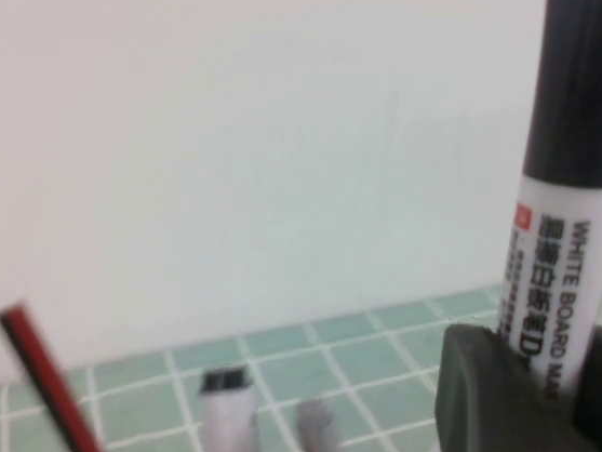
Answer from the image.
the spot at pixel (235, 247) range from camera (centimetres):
43.5
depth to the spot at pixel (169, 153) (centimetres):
39.5
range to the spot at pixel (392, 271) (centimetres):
48.7
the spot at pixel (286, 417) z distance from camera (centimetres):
37.3
